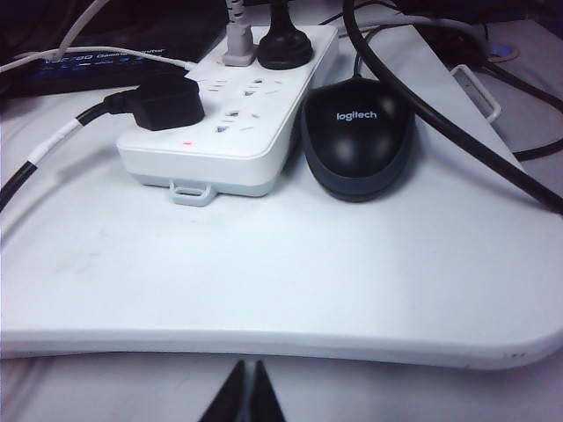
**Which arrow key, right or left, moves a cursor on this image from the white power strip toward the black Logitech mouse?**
right

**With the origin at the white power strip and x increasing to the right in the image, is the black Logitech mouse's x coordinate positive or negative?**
positive

